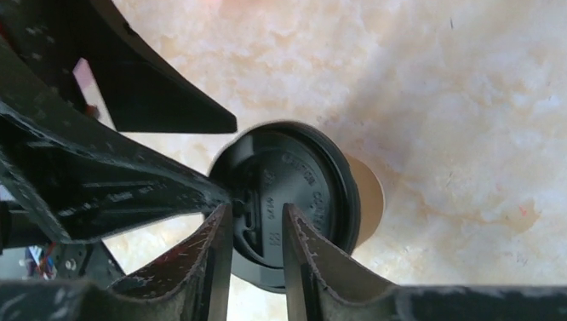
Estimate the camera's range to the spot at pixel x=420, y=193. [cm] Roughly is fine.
Roughly 24 cm
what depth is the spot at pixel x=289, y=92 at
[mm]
Roughly 304 mm
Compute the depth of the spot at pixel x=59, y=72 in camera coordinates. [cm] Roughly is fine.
Roughly 17 cm
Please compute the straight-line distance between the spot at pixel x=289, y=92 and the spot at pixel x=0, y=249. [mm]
Roughly 388 mm
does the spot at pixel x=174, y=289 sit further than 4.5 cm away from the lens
Yes
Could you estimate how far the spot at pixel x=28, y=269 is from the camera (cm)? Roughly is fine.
Roughly 52 cm
